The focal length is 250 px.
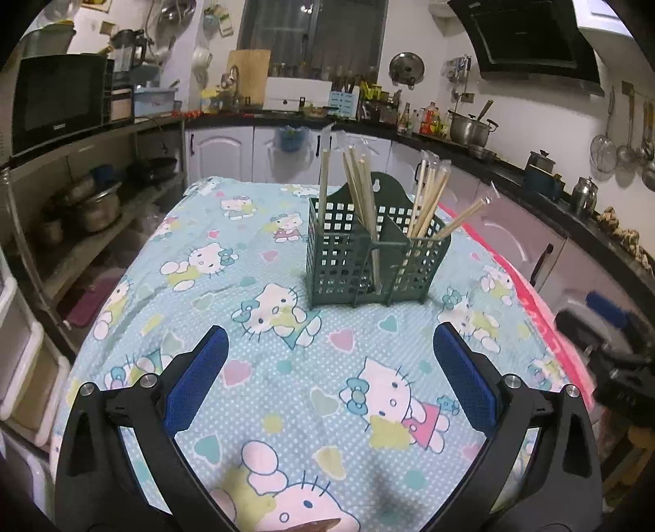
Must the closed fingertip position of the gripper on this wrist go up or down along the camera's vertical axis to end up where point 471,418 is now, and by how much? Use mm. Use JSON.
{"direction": "down", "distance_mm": 21}

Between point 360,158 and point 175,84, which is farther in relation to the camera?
point 175,84

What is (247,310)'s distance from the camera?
0.299 meters

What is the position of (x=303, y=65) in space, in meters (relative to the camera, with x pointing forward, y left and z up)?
(1.534, 0.185, 1.528)

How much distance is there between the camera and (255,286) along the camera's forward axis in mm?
339

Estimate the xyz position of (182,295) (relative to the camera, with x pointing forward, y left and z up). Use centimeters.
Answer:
(30.0, 19.6, -4.7)

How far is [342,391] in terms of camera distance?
0.224 meters

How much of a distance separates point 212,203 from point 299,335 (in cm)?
43.4

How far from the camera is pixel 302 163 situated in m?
1.405

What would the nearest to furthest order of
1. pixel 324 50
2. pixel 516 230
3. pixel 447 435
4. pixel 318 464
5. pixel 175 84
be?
pixel 318 464 < pixel 447 435 < pixel 516 230 < pixel 175 84 < pixel 324 50

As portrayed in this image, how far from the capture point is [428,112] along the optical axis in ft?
4.673

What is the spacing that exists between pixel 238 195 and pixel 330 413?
1.830ft

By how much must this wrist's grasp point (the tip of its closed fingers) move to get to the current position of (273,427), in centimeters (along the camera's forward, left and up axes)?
(5.3, 4.7, -11.2)

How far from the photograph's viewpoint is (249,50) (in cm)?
132.5

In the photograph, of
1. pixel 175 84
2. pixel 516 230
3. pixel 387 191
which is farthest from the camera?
pixel 175 84

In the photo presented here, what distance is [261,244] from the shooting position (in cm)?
42.9

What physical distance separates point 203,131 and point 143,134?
42.1cm

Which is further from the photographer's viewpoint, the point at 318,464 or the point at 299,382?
the point at 299,382

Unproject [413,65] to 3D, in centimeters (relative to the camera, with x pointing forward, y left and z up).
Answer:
(147.3, -68.7, 154.9)

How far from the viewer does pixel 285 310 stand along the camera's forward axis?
30.9 centimetres

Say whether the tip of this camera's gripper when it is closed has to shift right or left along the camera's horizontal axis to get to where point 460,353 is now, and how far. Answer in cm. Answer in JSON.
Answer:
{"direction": "right", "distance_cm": 5.3}

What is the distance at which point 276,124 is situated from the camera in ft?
4.112

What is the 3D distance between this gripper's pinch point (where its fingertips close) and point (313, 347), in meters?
0.150

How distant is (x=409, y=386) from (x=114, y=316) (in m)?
0.374

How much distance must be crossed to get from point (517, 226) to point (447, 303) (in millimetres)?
442

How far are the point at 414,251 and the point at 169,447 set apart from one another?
30.6 centimetres

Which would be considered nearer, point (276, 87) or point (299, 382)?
point (299, 382)
